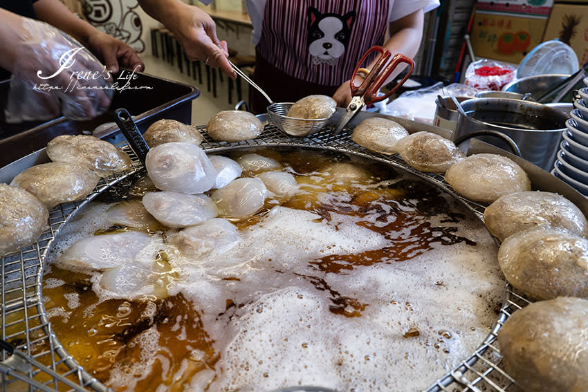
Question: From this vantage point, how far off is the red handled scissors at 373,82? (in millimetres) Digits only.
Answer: 680

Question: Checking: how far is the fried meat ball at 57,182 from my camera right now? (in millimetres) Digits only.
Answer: 503

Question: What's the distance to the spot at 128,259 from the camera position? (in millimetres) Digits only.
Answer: 471

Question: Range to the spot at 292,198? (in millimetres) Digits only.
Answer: 590

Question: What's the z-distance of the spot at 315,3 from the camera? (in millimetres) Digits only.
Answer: 859

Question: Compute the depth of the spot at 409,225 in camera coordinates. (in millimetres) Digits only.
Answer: 534

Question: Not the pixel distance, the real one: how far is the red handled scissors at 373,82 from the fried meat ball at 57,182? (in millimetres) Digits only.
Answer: 472

